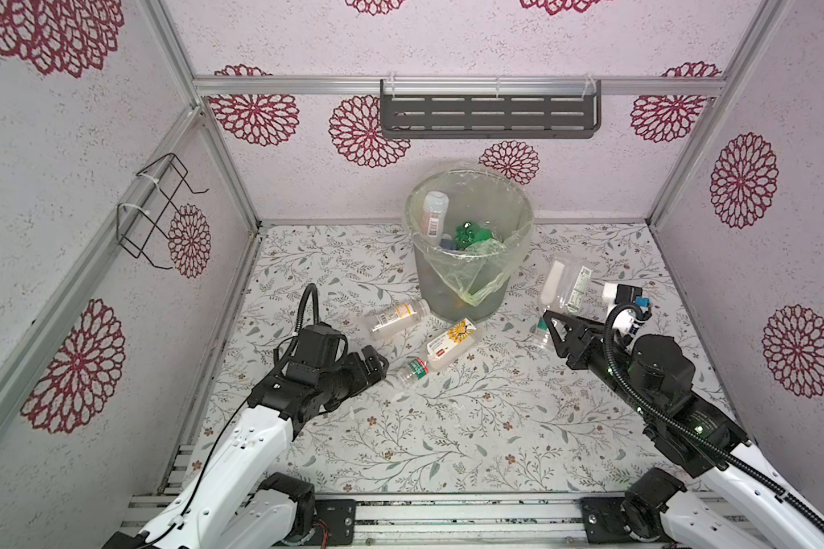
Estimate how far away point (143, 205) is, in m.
0.77
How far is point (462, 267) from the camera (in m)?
0.80
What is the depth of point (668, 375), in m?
0.51
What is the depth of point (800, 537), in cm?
44.2
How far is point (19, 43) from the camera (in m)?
0.57
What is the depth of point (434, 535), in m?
0.74
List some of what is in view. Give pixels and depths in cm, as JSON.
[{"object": "green soda bottle yellow cap", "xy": [466, 233], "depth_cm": 88.9}, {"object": "white bottle red cap", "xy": [435, 209], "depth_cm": 91.7}, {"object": "aluminium base rail", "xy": [341, 523], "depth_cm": 74.5}, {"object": "grey mesh waste bin", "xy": [469, 228], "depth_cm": 89.7}, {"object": "translucent green bin liner", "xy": [470, 223], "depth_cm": 90.0}]
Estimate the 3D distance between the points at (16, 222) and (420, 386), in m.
0.71
